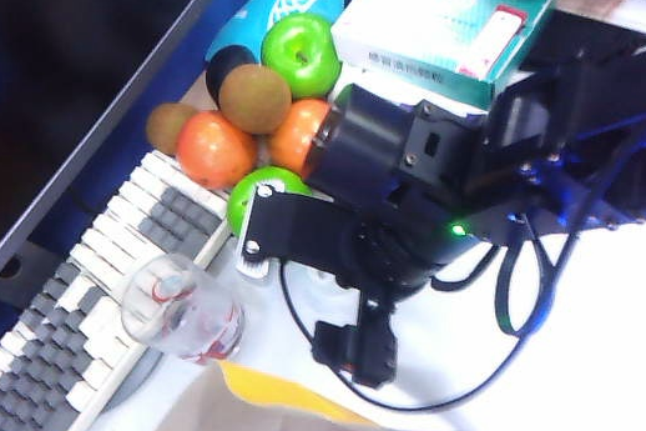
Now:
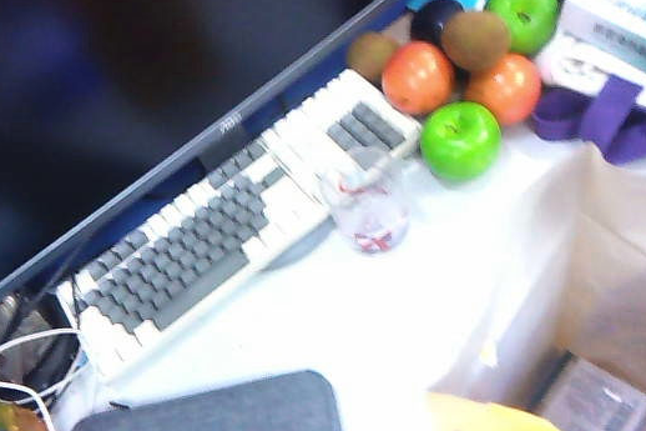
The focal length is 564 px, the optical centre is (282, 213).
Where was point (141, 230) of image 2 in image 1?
out of view
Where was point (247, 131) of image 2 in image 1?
[54, 250]
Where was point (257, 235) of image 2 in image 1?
[82, 379]
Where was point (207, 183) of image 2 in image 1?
[21, 325]
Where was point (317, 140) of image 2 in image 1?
[130, 243]
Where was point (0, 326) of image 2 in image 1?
out of view
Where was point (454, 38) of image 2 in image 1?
[228, 104]
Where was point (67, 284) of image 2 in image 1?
out of view
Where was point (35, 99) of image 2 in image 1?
out of view
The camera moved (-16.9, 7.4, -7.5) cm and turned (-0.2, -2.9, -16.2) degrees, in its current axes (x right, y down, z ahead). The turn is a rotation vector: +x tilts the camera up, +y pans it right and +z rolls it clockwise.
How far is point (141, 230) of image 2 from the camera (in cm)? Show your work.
Match in image 1: out of view, so can't triangulate
Estimated depth: about 66.3 cm
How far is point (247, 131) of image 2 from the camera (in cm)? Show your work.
Match in image 1: (54, 250)
Lens distortion: small
With the camera's turn undone = (54, 250) rotated by (0.2, 2.9, 16.2) degrees = (85, 187)
Disparity in x = 85 - 247 = -162 px
Pixels from centre = 85 - 282 = -197 px
Depth = (focal length * move right - pixels from centre * move ahead) / disparity = (564 * (-16.9) - (-197) * (-7.5)) / (-162) = (-9531.6 - 1477.5) / (-162) = -11009.1 / (-162) = 68.0 cm
